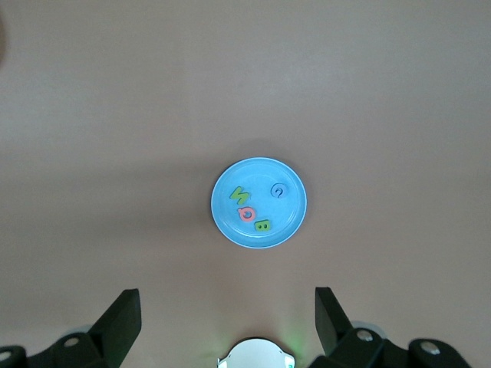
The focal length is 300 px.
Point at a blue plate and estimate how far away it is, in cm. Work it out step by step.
Location: (258, 195)
Edge pixels: (211, 202), (306, 202)
Size in pixels = 306 - 211 = 95 px
Physical size ≈ 19.9 cm
Distance from the camera = focal length × physical size / size in pixels = 300 × 19.9 / 95 = 62.8 cm
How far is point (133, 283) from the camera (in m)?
0.682
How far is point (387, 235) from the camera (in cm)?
66.6
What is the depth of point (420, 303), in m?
0.707
